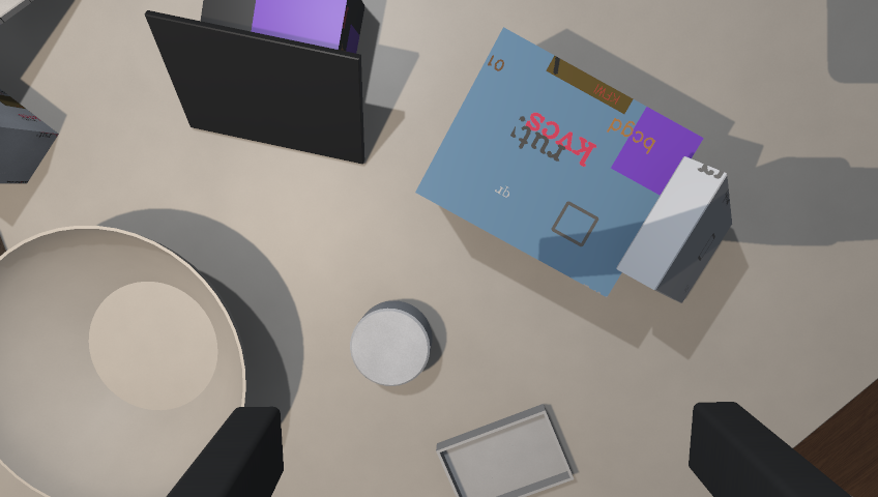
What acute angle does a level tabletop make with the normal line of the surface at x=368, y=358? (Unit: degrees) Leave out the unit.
90
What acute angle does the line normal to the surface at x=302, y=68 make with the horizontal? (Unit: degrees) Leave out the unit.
41
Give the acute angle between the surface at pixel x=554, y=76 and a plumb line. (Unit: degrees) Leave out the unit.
90
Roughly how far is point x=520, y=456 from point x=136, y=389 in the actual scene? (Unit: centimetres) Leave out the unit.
25.1
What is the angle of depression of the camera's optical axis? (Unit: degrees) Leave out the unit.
82
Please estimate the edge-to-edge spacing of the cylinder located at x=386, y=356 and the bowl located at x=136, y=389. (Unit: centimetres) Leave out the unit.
5.7
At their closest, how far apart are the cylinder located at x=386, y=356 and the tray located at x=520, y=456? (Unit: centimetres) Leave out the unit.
5.1
